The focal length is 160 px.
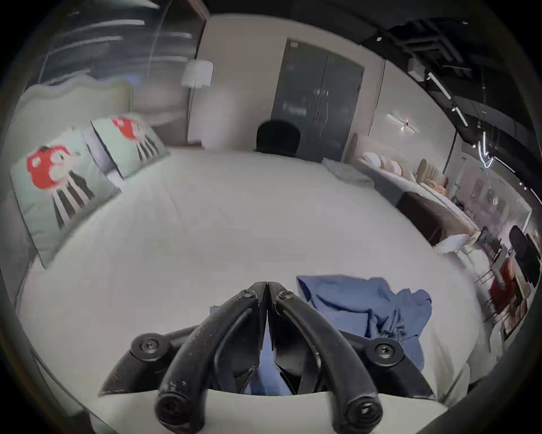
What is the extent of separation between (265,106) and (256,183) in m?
2.162

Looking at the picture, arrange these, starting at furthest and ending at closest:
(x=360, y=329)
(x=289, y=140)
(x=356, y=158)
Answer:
(x=356, y=158) → (x=289, y=140) → (x=360, y=329)

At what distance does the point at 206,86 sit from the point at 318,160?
7.572 feet

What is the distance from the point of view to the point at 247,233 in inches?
15.80

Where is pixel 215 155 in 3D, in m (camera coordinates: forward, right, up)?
(0.927, -0.353, 0.385)

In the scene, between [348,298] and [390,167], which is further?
[390,167]

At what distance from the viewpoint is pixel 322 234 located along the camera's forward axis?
45.6 cm

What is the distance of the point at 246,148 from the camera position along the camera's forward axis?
2.490 metres

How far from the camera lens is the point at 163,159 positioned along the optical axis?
2.531 ft

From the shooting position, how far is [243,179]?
0.675 metres

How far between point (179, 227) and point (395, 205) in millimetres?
2119

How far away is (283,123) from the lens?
5.375ft

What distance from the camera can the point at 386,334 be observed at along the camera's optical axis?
202 mm

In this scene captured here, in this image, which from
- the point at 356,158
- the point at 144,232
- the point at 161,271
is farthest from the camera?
the point at 356,158

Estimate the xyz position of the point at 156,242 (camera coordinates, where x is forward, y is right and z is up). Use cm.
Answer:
(31.3, -27.0, -6.0)

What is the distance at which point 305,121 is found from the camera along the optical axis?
7.687ft

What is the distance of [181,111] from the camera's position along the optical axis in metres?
1.760

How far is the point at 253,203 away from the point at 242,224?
11.6cm

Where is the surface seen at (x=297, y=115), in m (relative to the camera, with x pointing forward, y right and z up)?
(2.270, 0.427, 1.659)

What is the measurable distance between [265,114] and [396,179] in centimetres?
222.0

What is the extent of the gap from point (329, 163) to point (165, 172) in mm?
1098

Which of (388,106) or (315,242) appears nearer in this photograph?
(315,242)

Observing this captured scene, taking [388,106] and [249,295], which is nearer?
[249,295]
